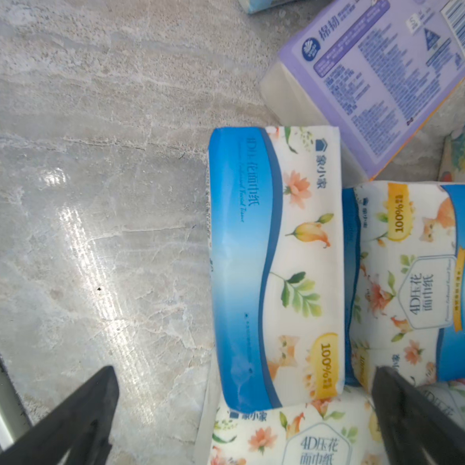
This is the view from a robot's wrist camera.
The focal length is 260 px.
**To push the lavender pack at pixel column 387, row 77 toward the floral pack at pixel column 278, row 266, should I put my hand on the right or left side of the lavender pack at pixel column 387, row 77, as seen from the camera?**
right

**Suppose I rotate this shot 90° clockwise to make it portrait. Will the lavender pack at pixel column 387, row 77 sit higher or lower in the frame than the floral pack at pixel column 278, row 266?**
lower

